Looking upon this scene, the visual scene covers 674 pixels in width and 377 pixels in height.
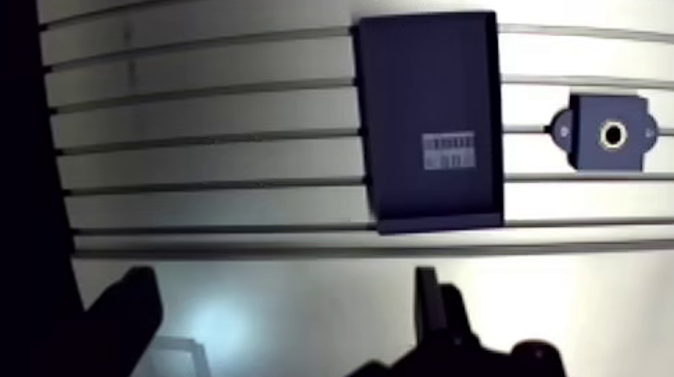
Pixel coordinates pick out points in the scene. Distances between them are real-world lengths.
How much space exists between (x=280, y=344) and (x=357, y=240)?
0.15m

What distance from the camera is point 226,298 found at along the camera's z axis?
0.58 m

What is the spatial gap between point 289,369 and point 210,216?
0.660ft

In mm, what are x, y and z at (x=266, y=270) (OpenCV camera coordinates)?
(-75, 88, 564)

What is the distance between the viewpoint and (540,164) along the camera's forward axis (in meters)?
0.51

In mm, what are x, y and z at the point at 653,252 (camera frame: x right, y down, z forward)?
(347, 68, 507)

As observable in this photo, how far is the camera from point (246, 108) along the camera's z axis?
0.53m

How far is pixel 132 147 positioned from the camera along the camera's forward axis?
561mm

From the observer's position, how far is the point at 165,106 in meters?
0.54

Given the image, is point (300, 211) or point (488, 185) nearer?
point (488, 185)

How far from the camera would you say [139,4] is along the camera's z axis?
1.697 feet

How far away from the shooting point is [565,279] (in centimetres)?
52.9

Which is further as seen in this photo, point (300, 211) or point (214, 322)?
point (214, 322)

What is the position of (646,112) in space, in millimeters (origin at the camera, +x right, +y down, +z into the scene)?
(303, -79, 456)

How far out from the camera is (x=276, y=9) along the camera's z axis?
49.8 cm

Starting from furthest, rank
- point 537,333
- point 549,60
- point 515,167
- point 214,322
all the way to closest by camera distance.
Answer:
point 214,322 > point 537,333 > point 515,167 > point 549,60

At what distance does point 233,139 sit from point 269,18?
0.425ft

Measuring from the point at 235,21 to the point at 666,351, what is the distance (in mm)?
622

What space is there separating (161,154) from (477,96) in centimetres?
33.4

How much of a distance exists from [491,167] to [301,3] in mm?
246

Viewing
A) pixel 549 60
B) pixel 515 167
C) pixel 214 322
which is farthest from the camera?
pixel 214 322

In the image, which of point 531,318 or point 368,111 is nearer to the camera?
point 368,111

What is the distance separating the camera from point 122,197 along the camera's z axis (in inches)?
22.71
